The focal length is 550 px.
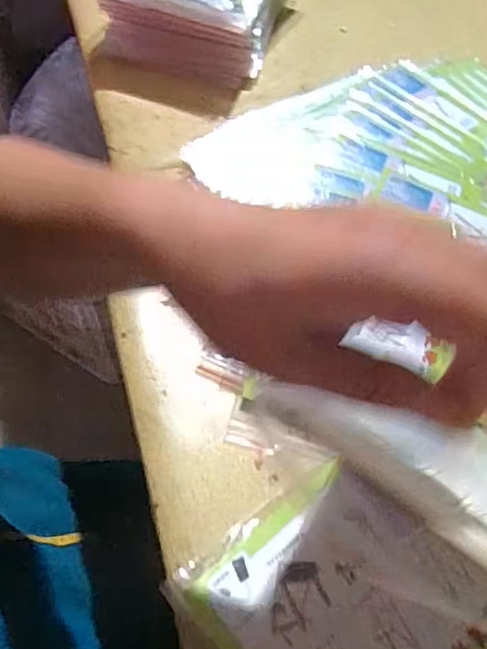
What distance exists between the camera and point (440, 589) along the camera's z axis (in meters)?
0.320

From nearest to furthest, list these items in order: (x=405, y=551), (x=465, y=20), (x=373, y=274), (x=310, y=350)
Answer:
(x=373, y=274) → (x=310, y=350) → (x=405, y=551) → (x=465, y=20)

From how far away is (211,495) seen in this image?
0.342 m

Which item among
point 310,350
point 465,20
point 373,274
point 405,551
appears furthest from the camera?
point 465,20

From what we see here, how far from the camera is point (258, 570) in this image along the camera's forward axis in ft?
1.038

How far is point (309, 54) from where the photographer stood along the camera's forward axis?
0.657m

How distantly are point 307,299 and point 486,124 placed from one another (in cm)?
49.5

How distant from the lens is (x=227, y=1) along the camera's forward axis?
527 millimetres

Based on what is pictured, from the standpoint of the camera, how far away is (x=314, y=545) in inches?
12.94

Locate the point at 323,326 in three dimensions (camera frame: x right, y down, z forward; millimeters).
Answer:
(26, 1, 177)

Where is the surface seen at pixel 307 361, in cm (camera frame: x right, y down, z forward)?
(2.2, 1.3, 19.0)

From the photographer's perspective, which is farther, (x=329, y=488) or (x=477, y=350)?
(x=329, y=488)

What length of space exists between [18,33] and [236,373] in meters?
1.461

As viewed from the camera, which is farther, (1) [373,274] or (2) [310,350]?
(2) [310,350]

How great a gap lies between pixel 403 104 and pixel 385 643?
491mm

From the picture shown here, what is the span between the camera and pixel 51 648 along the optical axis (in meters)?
0.408

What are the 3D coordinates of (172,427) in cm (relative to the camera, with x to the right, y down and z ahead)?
(-4.6, 6.8, 36.6)

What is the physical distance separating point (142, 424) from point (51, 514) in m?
0.173

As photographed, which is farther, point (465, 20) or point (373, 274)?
point (465, 20)

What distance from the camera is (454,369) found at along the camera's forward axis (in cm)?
17.6

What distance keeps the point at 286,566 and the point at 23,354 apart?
1033mm

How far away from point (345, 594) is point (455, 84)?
1.768 feet

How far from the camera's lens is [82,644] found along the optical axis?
0.419 meters
